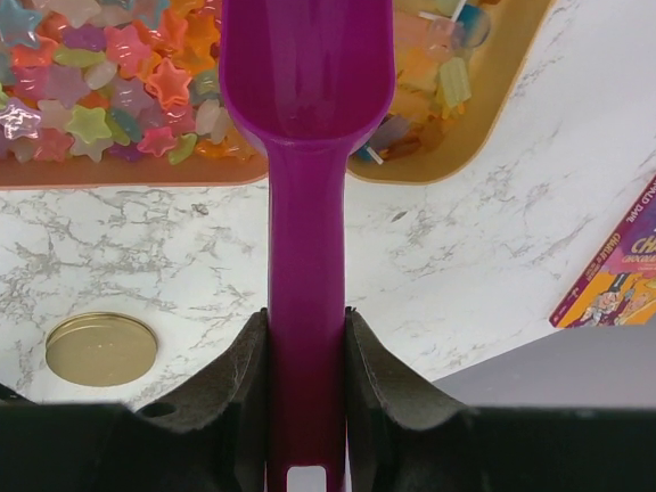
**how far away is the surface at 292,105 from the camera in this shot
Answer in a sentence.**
The distance from the camera to the surface at 292,105 comes out to 11 cm.

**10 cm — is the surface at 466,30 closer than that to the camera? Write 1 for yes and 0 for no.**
0

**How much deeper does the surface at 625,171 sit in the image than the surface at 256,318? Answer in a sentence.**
The surface at 625,171 is farther from the camera than the surface at 256,318 by 26 cm.

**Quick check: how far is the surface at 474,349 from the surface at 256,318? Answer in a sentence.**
The estimated distance from the surface at 256,318 to the surface at 474,349 is 45 cm.

